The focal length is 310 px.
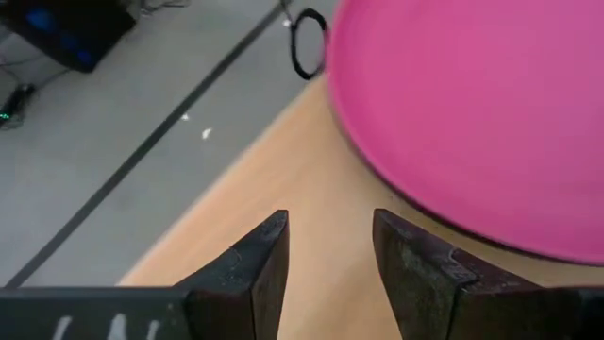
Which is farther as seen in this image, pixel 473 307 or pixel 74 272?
pixel 74 272

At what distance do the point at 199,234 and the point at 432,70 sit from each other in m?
0.153

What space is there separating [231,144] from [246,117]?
0.155 m

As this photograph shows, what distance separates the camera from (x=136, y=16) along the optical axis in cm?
200.3

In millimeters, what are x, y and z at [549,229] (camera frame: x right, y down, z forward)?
(100, 23, 123)

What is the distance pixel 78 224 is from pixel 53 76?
3.801 feet

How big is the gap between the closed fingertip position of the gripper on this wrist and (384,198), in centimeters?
4.6

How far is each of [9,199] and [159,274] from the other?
219.5 cm

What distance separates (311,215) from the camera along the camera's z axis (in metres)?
0.151

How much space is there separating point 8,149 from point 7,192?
31.1cm

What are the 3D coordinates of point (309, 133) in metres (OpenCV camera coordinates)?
(0.003, -0.021, 0.165)

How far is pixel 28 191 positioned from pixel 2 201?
0.176 metres

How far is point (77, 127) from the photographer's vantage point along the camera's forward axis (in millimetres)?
1771

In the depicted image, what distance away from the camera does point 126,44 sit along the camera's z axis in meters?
1.935

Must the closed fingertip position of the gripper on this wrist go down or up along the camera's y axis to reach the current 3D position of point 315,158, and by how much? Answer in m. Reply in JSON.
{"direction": "up", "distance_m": 0.027}

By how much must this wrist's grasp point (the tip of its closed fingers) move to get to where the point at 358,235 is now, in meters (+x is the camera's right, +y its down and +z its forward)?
(0.015, 0.010, 0.032)

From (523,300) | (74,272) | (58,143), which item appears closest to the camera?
(523,300)

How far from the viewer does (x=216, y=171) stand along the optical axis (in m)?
1.423

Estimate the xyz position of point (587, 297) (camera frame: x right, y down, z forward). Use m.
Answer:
(0.032, 0.014, 0.034)

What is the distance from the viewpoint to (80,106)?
1834mm

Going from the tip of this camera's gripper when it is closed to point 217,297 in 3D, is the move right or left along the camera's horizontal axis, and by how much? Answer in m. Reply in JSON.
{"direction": "left", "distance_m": 0.022}

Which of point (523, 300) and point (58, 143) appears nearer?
point (523, 300)

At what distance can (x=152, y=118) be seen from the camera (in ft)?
5.396

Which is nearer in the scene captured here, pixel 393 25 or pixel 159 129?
pixel 393 25

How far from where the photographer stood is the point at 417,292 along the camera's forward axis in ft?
0.237

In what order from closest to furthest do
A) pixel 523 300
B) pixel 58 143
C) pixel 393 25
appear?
pixel 523 300 < pixel 393 25 < pixel 58 143

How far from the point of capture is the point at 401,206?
14.4cm
